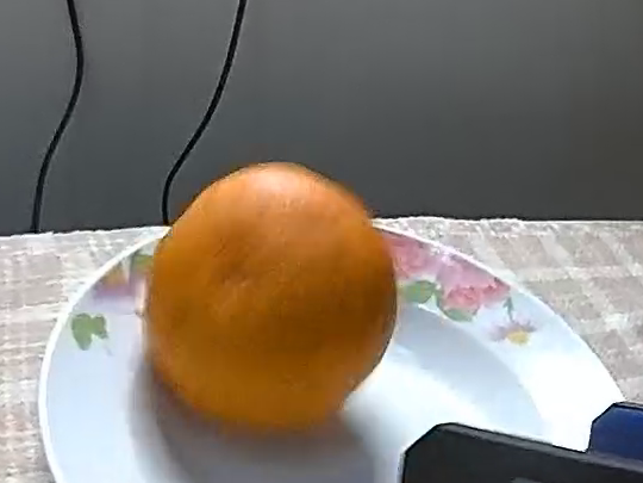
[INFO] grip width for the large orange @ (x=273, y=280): 68 mm
